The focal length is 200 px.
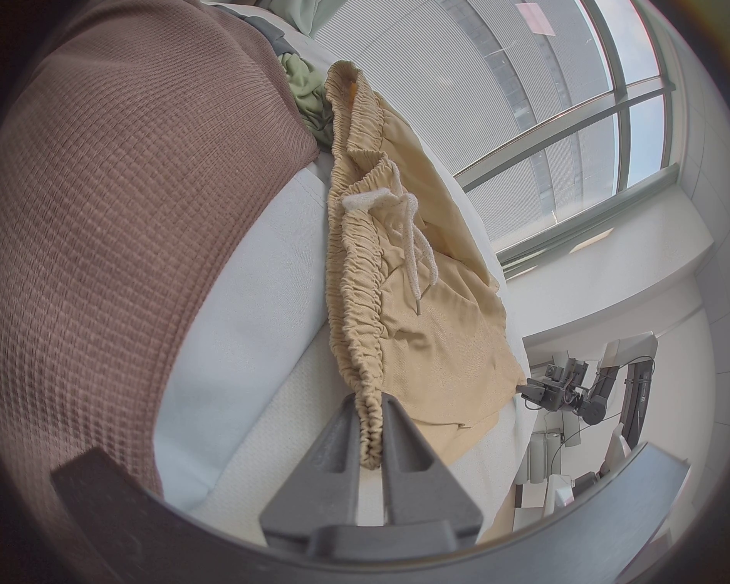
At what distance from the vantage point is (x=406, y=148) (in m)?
0.14

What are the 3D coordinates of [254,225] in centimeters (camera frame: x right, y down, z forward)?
(-4.8, -2.9, 7.8)

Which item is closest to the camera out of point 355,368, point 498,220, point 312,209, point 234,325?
point 234,325

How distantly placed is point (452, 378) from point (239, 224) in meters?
0.19

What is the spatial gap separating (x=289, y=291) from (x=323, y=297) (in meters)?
0.02

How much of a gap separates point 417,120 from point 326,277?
1.36 metres

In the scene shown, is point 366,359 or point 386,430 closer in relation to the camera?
point 386,430

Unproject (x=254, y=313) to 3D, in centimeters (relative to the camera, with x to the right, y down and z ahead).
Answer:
(-4.1, 0.8, 6.9)

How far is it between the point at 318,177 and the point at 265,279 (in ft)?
0.31

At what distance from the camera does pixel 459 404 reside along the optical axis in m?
0.15

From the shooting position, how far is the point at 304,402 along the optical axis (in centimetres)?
8.1

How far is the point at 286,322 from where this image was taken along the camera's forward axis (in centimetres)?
8.0

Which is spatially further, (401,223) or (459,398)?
(459,398)

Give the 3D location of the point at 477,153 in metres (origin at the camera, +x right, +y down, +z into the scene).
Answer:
(0.786, -0.970, 1.112)

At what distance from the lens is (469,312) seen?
242 millimetres

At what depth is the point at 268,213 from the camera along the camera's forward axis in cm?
8.5

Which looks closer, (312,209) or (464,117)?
(312,209)

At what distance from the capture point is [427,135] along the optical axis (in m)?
1.02

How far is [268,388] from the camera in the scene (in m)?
0.07

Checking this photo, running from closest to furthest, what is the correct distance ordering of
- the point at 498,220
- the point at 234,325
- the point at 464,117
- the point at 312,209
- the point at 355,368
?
1. the point at 234,325
2. the point at 355,368
3. the point at 312,209
4. the point at 464,117
5. the point at 498,220

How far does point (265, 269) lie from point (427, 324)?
12.8 cm

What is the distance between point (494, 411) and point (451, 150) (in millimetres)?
1492

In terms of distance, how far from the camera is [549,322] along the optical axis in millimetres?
1444
